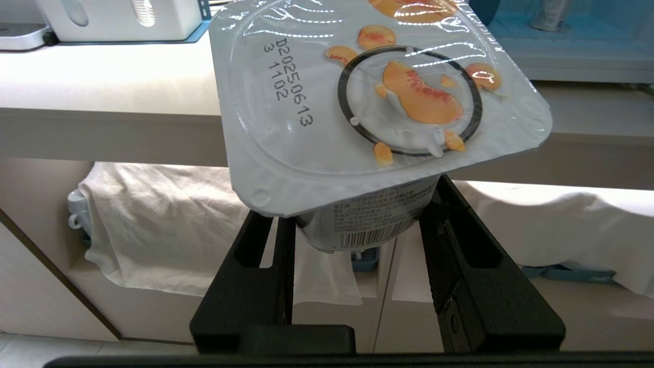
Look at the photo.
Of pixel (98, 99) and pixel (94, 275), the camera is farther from pixel (94, 275).
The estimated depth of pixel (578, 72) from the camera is 0.52 metres.
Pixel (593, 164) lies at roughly 0.47 metres from the camera.
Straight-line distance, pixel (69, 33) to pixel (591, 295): 1.34 metres.
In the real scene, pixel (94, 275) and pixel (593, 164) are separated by 1.10 metres, point to point.
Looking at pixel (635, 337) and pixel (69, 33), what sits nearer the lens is pixel (69, 33).
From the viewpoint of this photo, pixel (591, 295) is 0.80 metres away.
